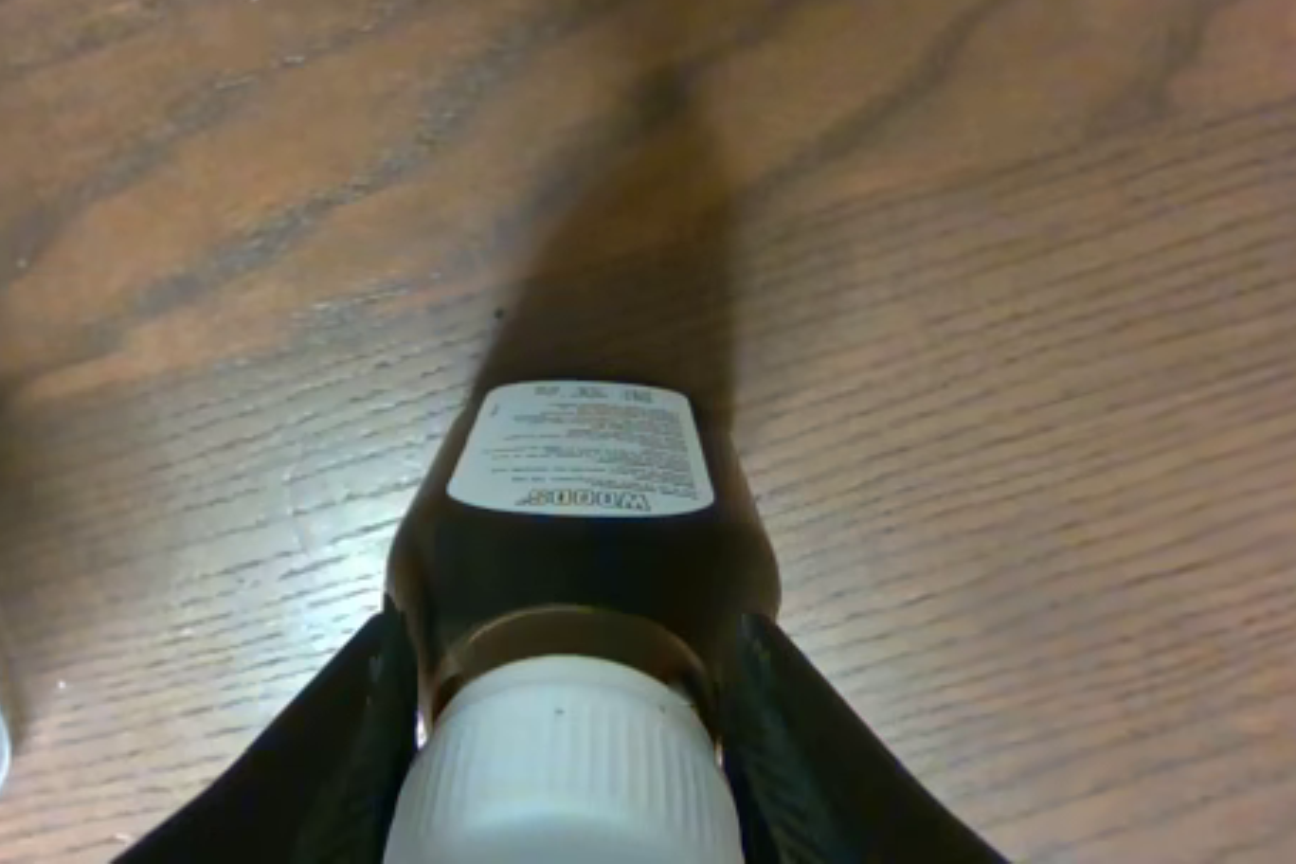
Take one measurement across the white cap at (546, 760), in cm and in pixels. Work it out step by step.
Real size ≈ 2.5 cm
Edge pixels: (416, 760), (714, 760)
Apparent size = 714 - 416 = 298 px
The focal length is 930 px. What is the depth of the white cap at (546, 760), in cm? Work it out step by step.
Distance from the camera = focal length * real size / apparent size = 930 * 2.5 / 298 = 7.8 cm
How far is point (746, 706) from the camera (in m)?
0.08
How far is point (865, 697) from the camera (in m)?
0.18
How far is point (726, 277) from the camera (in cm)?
16.7
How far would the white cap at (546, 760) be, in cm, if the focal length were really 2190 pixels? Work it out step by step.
Distance from the camera = focal length * real size / apparent size = 2190 * 2.5 / 298 = 18.4 cm
